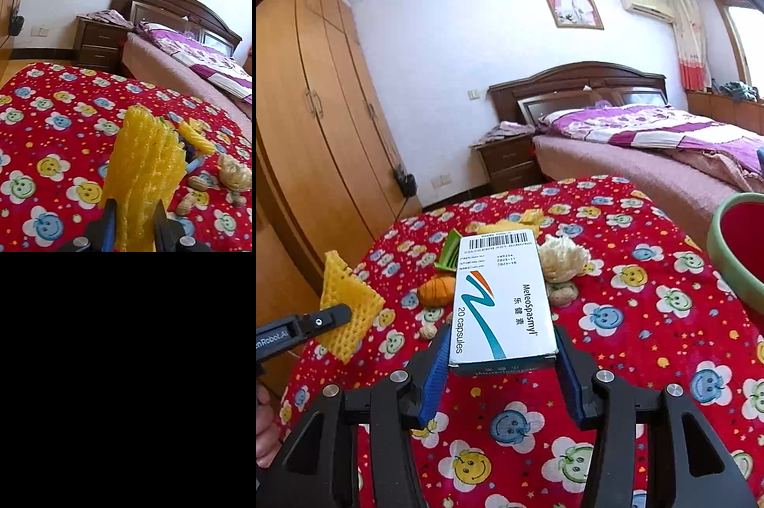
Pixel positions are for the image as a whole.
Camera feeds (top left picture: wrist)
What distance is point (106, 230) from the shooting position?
77 mm

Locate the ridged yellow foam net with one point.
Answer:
(147, 180)

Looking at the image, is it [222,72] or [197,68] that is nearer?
[197,68]

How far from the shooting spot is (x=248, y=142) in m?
0.412

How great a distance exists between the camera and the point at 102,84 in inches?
16.32

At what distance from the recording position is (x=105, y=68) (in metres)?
1.840

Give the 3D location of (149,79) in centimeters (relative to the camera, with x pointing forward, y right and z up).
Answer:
(139.0, 16.4, 34.2)

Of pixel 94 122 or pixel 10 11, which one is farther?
pixel 10 11

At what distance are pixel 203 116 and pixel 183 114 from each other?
0.212 ft

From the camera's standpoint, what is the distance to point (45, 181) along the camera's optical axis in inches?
7.55

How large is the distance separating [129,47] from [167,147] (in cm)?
170.0

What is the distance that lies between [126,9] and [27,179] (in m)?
2.082

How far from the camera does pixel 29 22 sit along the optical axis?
5.077 ft

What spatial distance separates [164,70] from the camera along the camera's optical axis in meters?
1.237

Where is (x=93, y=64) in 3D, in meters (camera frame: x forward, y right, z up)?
(1.771, -0.309, 0.587)

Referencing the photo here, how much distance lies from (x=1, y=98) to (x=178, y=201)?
1.037 ft

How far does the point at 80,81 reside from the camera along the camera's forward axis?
399 millimetres
